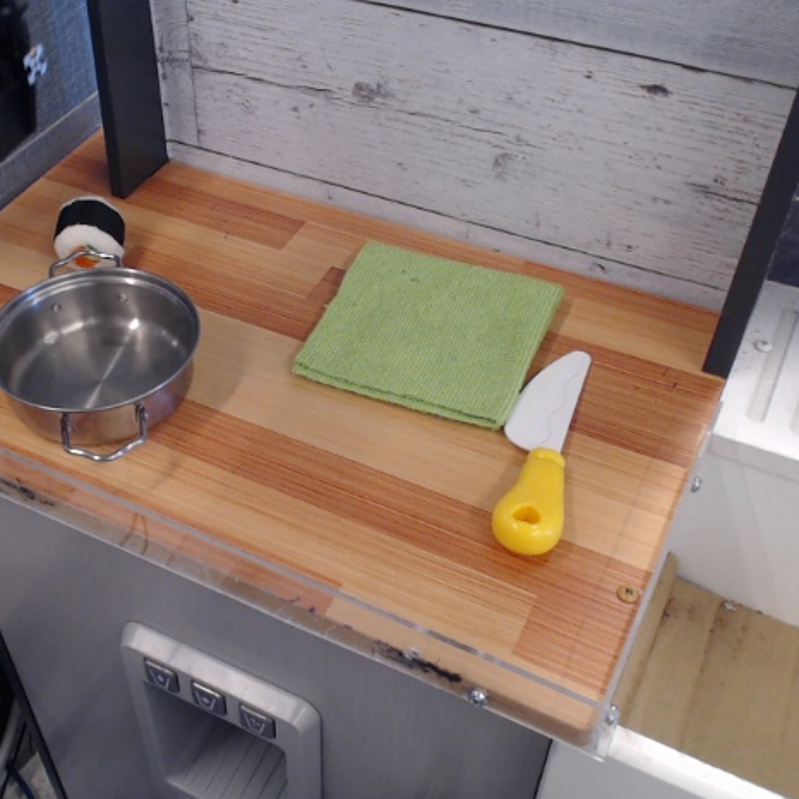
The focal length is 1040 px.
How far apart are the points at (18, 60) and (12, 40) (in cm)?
0.7
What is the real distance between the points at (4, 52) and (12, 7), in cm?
2.0
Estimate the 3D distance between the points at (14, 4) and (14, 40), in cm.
1.3
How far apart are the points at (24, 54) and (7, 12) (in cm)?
1.7
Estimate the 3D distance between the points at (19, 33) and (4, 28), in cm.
0.5
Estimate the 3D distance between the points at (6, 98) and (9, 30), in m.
0.037
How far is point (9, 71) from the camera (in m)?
0.362
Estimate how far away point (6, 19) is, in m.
0.348
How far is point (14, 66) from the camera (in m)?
0.359
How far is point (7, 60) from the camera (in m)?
0.359
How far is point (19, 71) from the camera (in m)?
0.359
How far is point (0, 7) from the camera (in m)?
0.342
